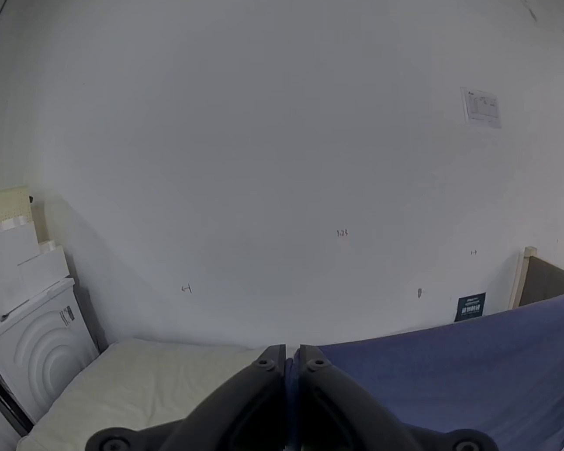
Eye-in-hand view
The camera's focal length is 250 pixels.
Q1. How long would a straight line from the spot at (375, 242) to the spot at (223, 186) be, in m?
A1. 0.599 m

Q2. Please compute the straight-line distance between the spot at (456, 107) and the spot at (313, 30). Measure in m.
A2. 0.633 m

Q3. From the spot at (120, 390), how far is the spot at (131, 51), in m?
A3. 1.374 m

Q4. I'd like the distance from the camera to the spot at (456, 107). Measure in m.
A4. 0.759 m

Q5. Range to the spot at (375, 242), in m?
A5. 0.882 m

